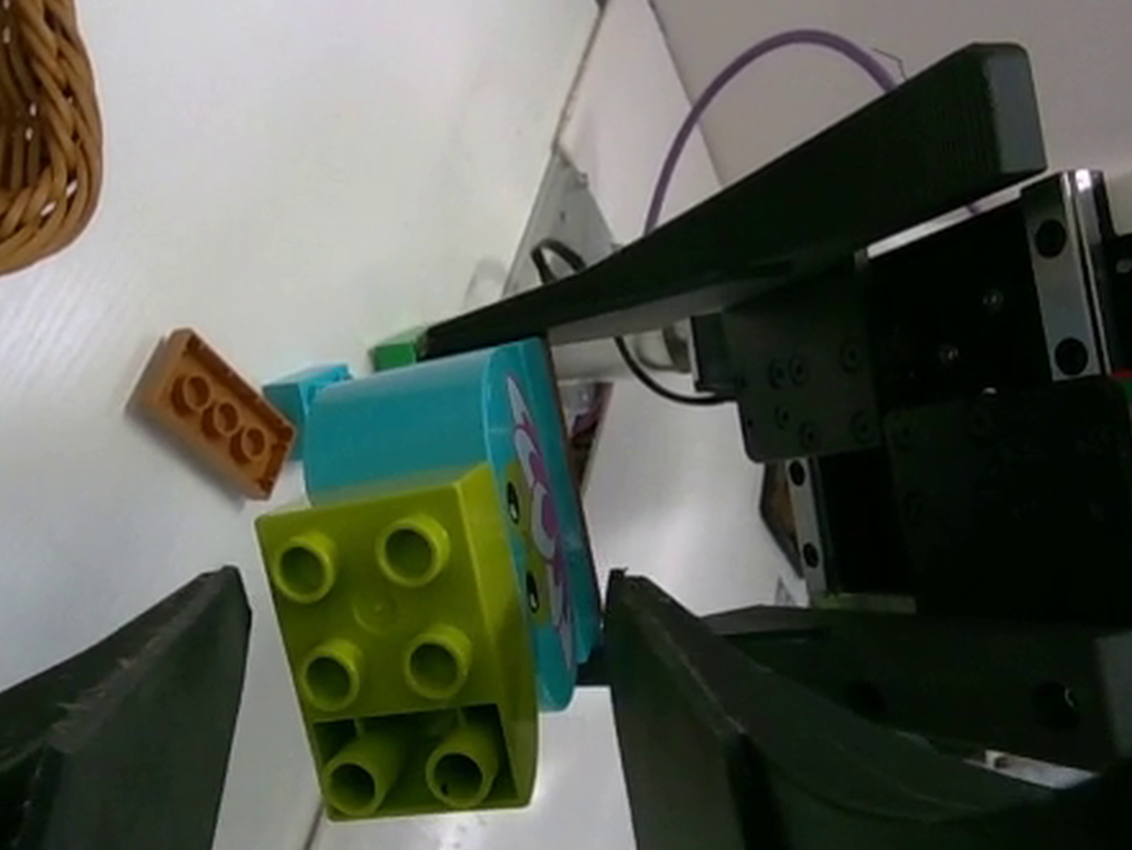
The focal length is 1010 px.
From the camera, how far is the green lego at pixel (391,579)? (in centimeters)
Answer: 13.5 centimeters or so.
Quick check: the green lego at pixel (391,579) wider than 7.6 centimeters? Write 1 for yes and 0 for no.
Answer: 0
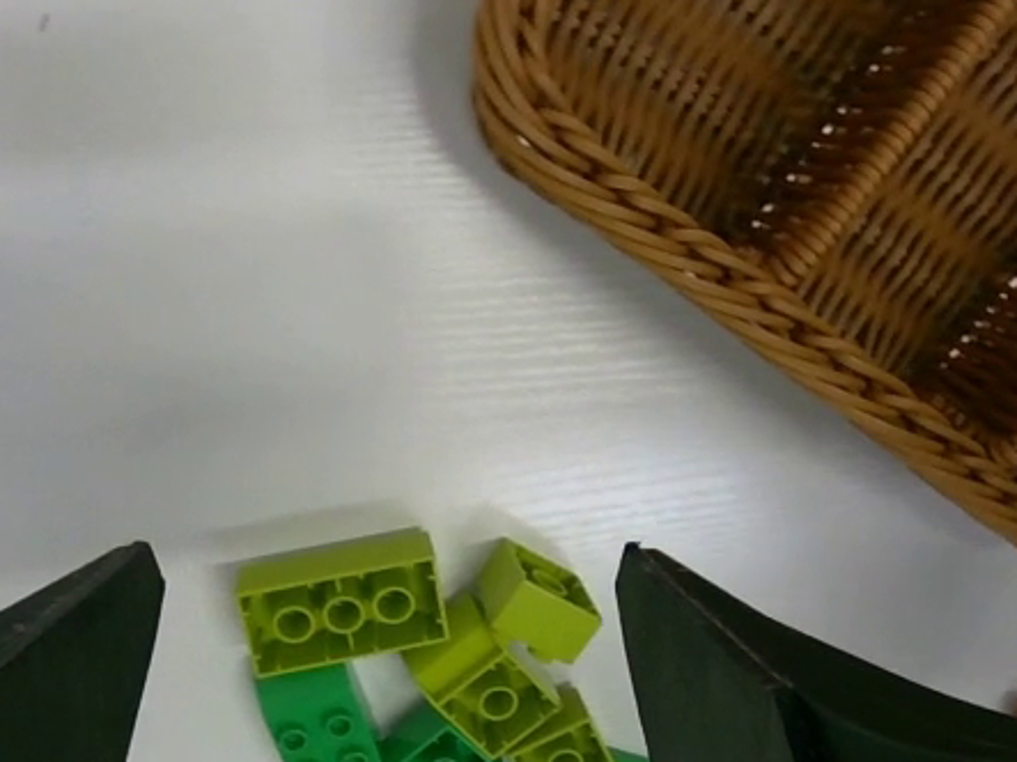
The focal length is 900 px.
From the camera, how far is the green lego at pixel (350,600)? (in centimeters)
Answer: 28.2 centimeters or so.
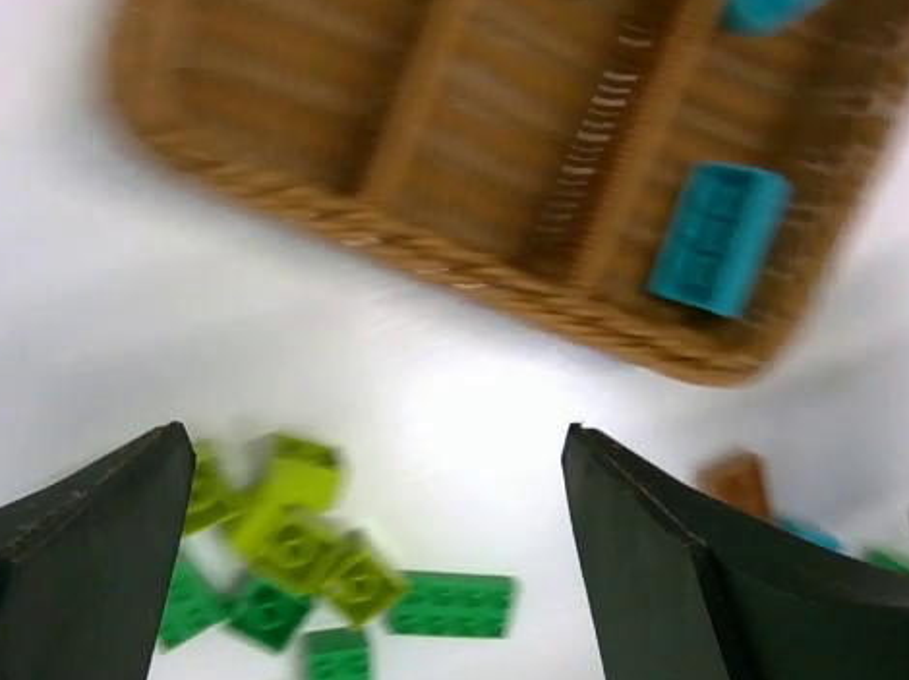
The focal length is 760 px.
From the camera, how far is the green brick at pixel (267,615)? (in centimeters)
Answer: 35.0 centimeters or so.
